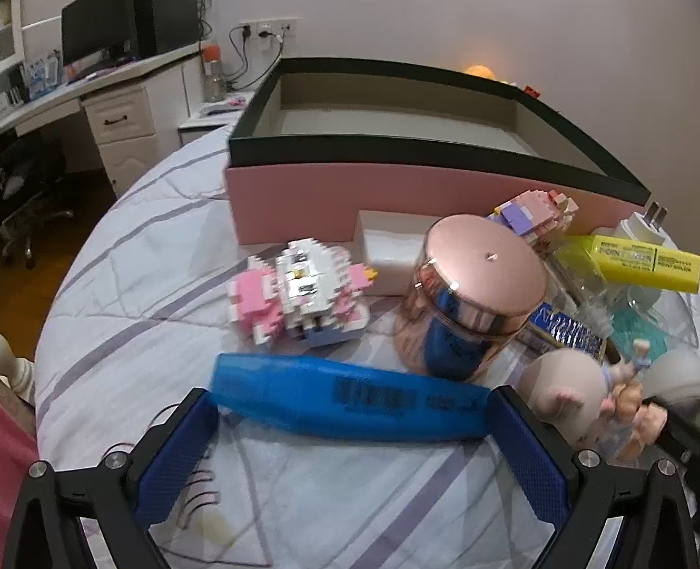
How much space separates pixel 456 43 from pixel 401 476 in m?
1.436

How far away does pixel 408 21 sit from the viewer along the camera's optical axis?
951 millimetres

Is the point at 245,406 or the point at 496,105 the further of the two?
the point at 496,105

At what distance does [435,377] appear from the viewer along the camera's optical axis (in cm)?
11.4

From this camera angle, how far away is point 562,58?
91.9cm

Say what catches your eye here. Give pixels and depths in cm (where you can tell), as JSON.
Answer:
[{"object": "long blue plastic case", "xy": [350, 403], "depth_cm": 9.4}, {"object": "yellow highlighter", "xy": [640, 262]}, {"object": "rose-gold jar", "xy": [477, 292], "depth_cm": 8.7}]

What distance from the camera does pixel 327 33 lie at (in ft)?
3.350

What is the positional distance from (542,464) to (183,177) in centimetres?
25.6

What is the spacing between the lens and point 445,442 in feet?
0.332

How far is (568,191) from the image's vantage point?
0.152 metres

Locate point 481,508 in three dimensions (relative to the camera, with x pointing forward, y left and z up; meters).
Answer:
(0.084, -0.045, -0.075)

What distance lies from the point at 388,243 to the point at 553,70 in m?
1.522

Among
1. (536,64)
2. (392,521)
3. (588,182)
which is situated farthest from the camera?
(536,64)

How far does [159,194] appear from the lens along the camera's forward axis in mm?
191

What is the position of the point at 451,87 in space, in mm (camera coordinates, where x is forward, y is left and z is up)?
(307, -114, 224)

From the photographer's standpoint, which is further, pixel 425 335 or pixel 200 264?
pixel 200 264

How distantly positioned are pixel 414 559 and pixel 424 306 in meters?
0.083

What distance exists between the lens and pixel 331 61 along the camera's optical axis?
0.928ft
